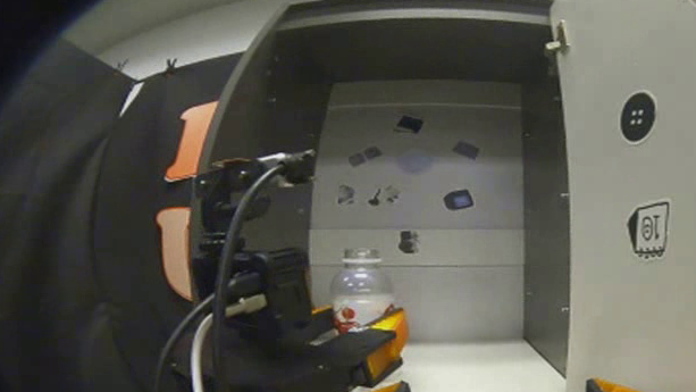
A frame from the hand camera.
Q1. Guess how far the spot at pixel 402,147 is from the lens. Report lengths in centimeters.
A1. 67.2 centimeters

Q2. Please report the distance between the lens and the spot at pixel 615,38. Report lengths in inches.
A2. 7.8 inches

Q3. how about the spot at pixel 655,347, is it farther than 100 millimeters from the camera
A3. yep

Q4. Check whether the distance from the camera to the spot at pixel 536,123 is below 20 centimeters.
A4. nope

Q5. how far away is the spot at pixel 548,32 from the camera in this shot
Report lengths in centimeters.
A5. 42.6 centimeters

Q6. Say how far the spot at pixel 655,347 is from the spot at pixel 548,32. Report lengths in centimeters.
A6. 49.5 centimeters

